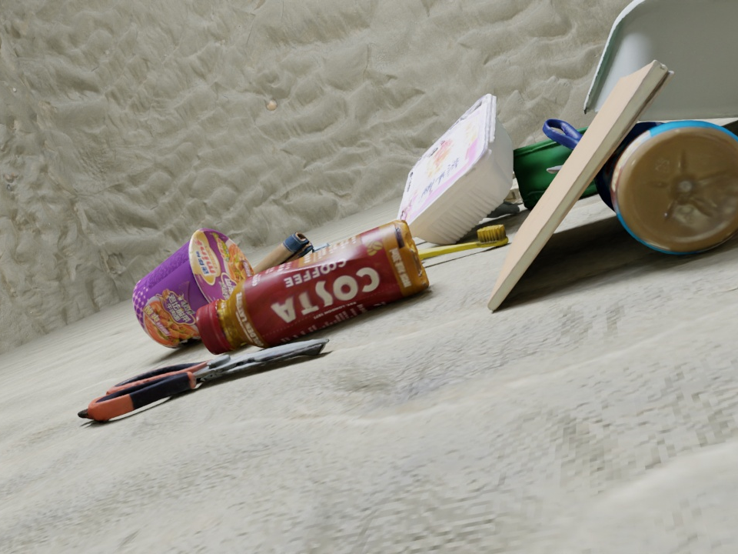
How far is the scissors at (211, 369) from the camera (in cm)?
49.2
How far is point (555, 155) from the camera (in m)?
0.72
